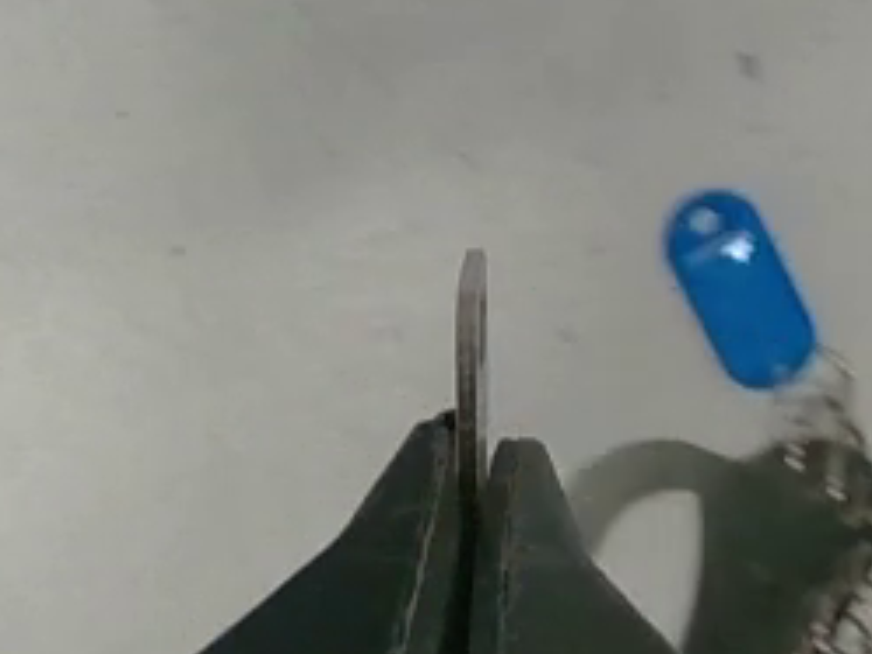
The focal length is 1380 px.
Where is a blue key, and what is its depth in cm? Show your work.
Pixel: (733, 278)
Opposite edges: (696, 310), (783, 266)
Apparent span = √((783 - 696)² + (310 - 266)²) = 97 px
True span ≈ 2.1 cm
Depth = focal length · true span / apparent span = 1380 · 2.1 / 97 = 29.9 cm
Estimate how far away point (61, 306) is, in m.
0.278
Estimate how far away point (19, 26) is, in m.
0.260
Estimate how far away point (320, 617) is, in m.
0.092
